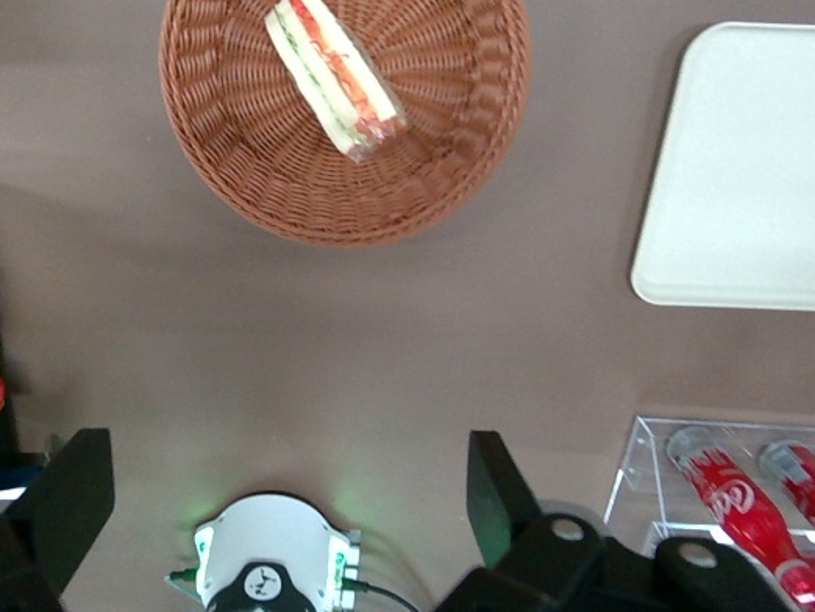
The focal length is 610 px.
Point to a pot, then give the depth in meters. The camera can't see the pot from here.
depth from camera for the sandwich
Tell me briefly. From the lens, the sandwich is about 0.437 m away.
